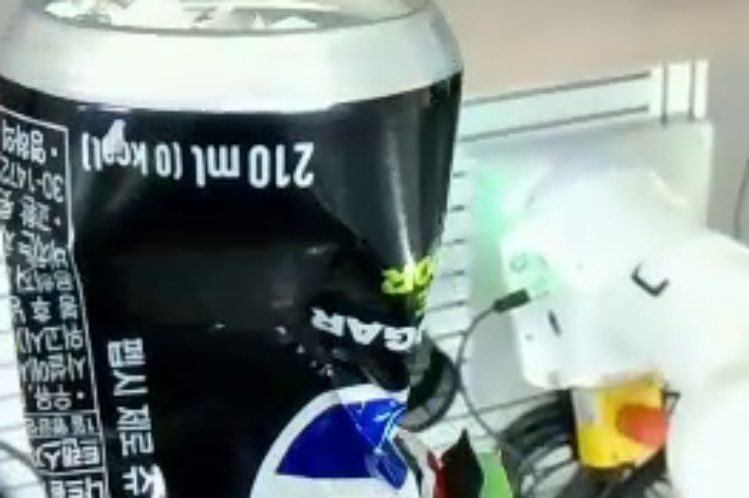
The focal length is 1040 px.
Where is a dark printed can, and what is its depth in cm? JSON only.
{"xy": [229, 146], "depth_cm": 9.6}
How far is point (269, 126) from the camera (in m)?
0.096
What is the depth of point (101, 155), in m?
0.100
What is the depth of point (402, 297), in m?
0.106
